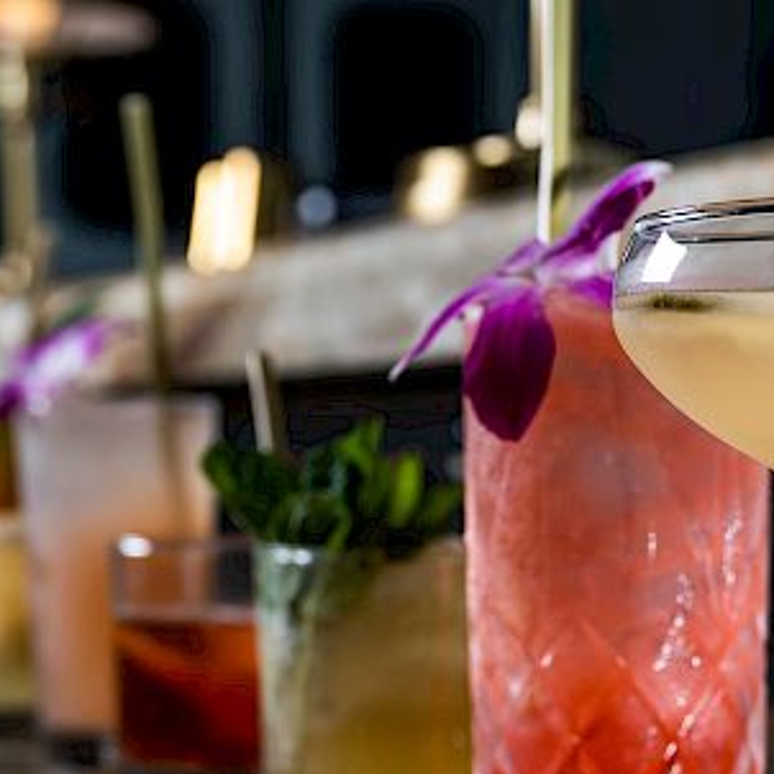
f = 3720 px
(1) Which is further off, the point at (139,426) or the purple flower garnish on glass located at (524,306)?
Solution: the point at (139,426)
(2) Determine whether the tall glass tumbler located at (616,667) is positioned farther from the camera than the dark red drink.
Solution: no
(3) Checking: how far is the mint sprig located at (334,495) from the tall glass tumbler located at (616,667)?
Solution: 13.2 centimeters
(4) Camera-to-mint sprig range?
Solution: 99.3 centimeters
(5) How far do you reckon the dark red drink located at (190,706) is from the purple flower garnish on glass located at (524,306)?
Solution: 25.2 centimeters
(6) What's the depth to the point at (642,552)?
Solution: 88.6 centimeters
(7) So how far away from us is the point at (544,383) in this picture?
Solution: 88.4 centimeters
